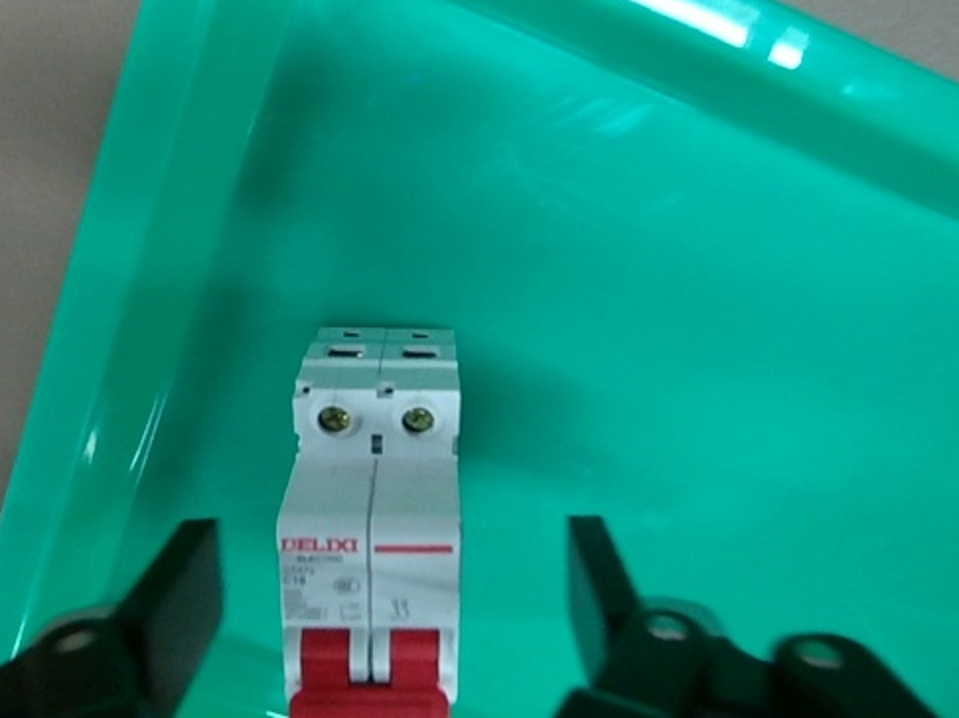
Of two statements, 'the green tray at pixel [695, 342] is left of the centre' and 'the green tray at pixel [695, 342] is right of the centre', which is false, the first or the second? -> the first
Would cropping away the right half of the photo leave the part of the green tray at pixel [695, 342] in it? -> no
